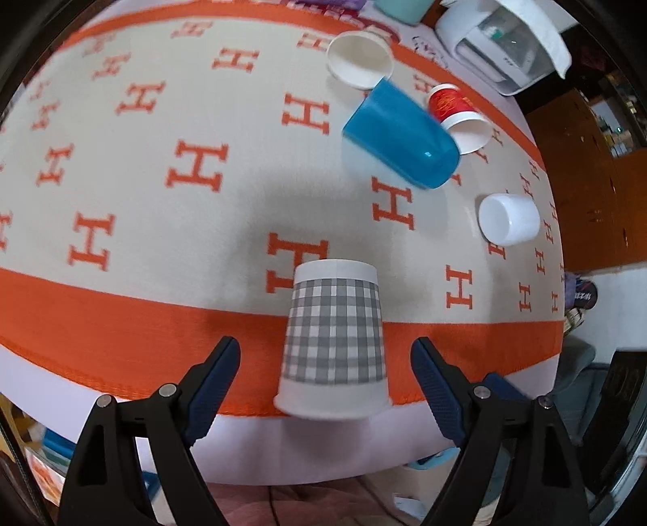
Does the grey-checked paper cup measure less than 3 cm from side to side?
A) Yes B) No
B) No
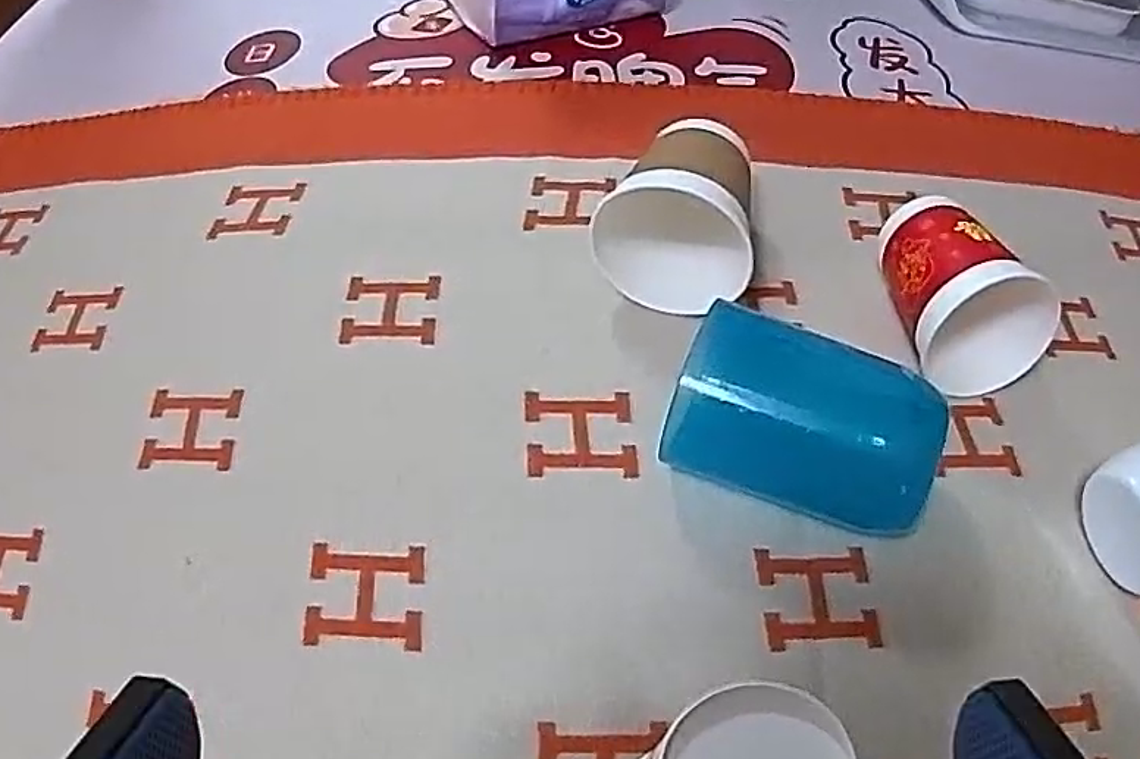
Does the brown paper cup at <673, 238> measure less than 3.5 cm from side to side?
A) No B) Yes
A) No
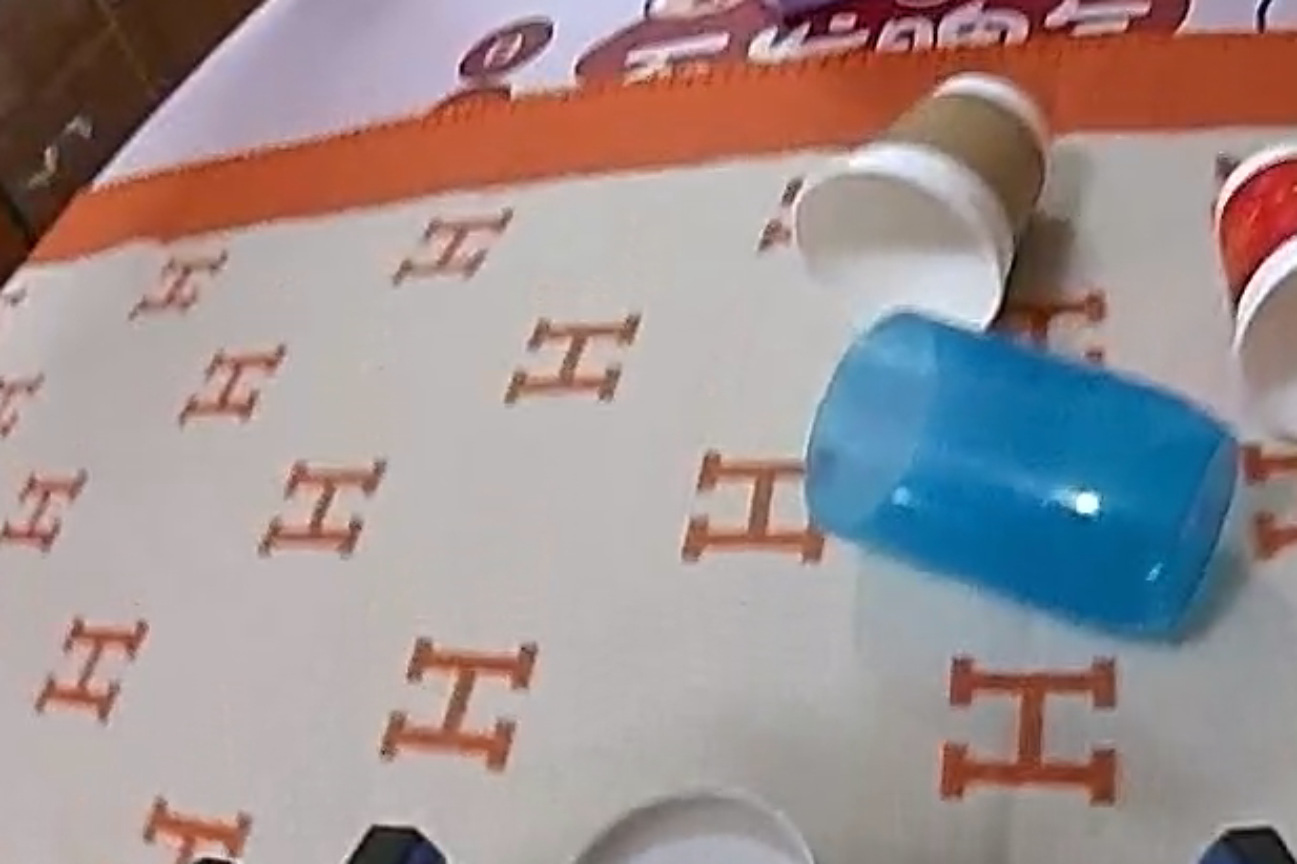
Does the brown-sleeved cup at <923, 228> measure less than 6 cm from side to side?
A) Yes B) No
B) No
